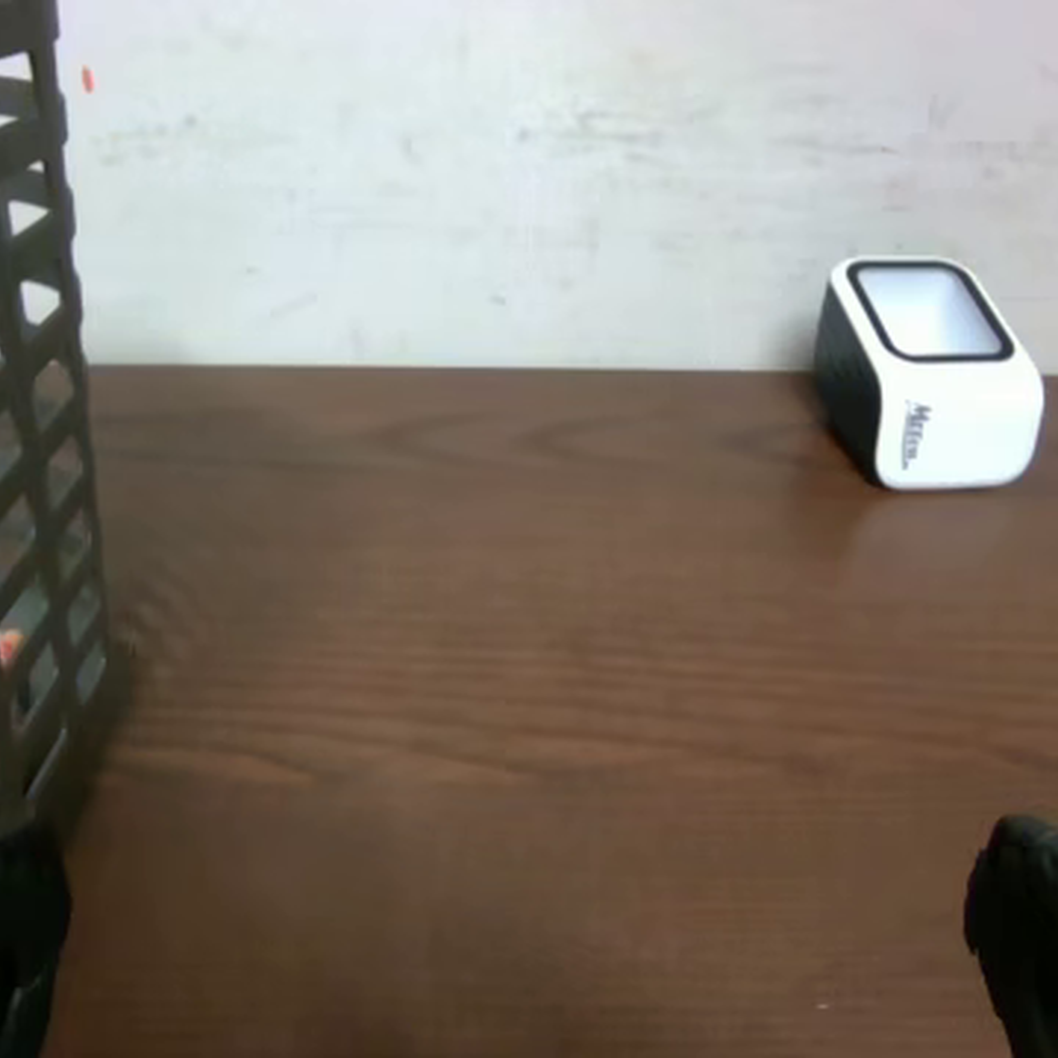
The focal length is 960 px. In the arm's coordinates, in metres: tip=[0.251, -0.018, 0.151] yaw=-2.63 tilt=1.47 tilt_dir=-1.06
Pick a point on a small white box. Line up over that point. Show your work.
Small white box: pixel (936, 412)
Spot straight below the gripper: below the picture
Offset right in the picture ≈ 0.211 m
Offset up in the picture ≈ 0.366 m
Picture right, in the arm's axes = (cos(yaw), sin(yaw)) = (cos(-2.63), sin(-2.63)) = (-0.872, -0.490)
Picture up, in the arm's axes = (-sin(yaw), cos(yaw)) = (0.490, -0.872)
Move = offset right * picture right + offset up * picture up = 0.211 * (-0.872, -0.490) + 0.366 * (0.490, -0.872) = (-0.005, -0.423) m
Target = tip + move = (0.251, -0.018) + (-0.005, -0.423) = (0.246, -0.441) m
Distance to move = sqrt((-0.005)^2 + (-0.423)^2) = 0.423 m
Lined up already (within 0.02 m)? 0.423 >= 0.02, so no
